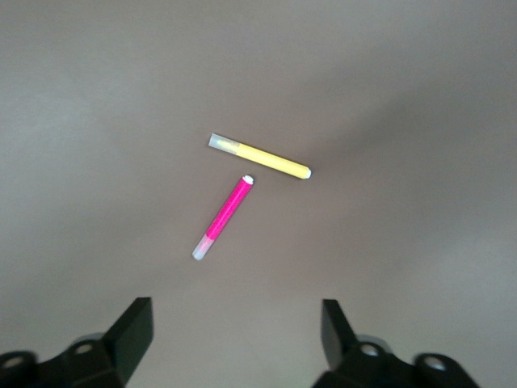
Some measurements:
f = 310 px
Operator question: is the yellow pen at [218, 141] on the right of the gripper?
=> no
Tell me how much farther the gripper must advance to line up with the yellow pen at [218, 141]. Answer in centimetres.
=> 22.8 centimetres.
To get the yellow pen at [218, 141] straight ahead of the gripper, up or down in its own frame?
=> To aim directly at the yellow pen at [218, 141], the end effector must shift, in its own frame, up.
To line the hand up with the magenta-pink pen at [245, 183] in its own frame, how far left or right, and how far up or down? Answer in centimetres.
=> The gripper should go 0.6 centimetres left and 4.6 centimetres up.
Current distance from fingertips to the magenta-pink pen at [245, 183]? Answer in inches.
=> Close to 9.8 inches.
